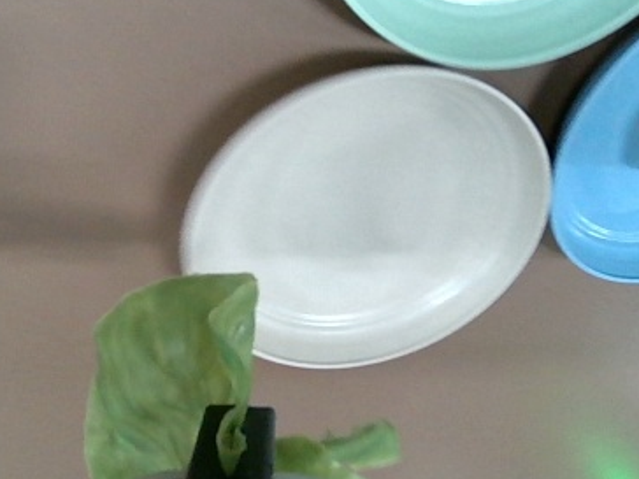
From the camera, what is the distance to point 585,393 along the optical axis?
0.546m

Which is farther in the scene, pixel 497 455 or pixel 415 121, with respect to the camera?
pixel 497 455

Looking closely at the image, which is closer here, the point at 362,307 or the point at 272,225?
the point at 272,225

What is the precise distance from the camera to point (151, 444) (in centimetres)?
16.5

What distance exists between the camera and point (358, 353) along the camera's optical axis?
0.420 m

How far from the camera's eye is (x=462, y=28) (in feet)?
0.997

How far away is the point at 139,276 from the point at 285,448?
232mm

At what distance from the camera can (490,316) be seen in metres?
0.458

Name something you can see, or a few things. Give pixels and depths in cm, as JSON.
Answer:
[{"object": "leaf", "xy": [162, 378], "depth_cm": 15.6}, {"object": "blue plate", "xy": [627, 211], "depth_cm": 42.4}, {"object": "beige-pink plate", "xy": [373, 211], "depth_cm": 36.9}]

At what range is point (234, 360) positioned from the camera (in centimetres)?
15.4

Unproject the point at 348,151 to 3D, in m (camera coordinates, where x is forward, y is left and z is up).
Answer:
(0.341, -0.014, 0.044)

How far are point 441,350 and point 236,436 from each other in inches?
13.40

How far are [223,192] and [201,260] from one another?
0.136ft

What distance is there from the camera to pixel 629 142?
391 millimetres

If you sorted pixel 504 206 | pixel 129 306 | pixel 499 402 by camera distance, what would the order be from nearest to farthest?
pixel 129 306, pixel 504 206, pixel 499 402

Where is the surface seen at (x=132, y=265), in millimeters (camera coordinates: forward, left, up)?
(364, 101, -14)

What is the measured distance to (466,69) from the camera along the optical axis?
13.32 inches

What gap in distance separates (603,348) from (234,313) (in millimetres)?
429
